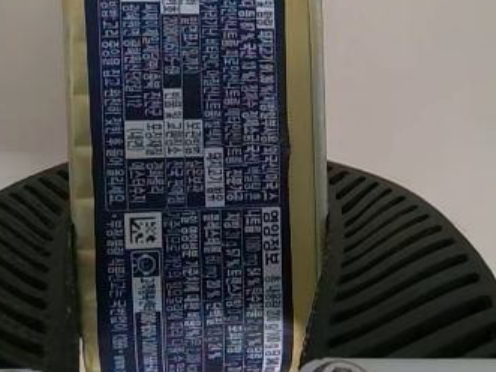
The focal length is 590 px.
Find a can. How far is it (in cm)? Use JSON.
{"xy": [197, 119], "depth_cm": 10.4}
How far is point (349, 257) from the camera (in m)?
0.094
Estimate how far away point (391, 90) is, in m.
0.199
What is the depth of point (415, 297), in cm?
8.4
